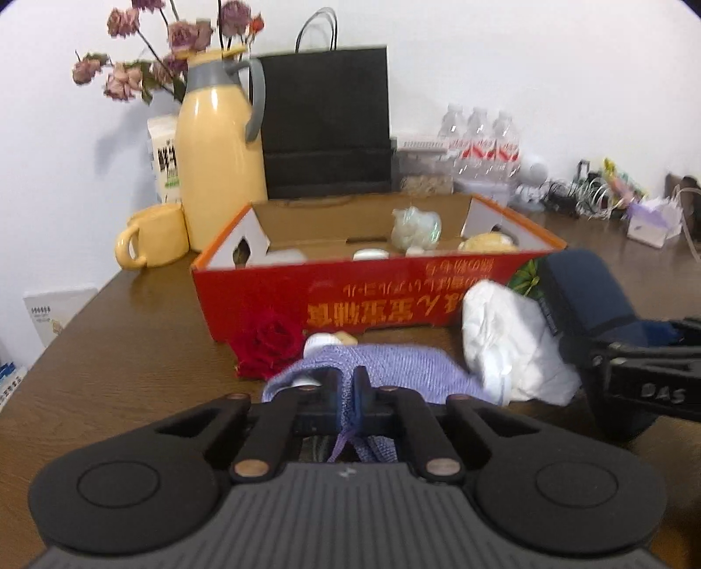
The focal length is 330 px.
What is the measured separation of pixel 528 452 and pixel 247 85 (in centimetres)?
69.7

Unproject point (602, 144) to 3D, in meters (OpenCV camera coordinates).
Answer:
(0.727, -0.424, 0.655)

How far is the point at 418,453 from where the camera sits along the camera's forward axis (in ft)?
0.210

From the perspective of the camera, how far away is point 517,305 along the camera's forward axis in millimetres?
229

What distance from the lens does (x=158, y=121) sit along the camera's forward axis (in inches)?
17.88

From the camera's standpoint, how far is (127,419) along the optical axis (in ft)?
0.617

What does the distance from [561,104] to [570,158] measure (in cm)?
15.0

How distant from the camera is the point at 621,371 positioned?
0.122 metres

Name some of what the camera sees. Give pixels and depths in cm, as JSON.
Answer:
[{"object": "lilac knitted cloth", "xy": [394, 365], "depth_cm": 19.0}, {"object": "red cardboard box", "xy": [350, 293], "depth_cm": 25.2}]

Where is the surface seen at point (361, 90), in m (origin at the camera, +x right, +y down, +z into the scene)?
(0.022, -0.360, 0.504)

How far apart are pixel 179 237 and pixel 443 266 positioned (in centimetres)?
40.0

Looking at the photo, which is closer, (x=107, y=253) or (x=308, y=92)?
(x=308, y=92)

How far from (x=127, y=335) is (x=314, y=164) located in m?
0.430

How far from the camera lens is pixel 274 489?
52mm

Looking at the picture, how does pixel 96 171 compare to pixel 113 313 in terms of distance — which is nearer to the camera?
pixel 113 313

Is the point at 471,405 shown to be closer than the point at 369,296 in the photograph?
Yes

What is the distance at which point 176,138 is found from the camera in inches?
15.82

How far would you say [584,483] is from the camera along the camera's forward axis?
0.043 meters
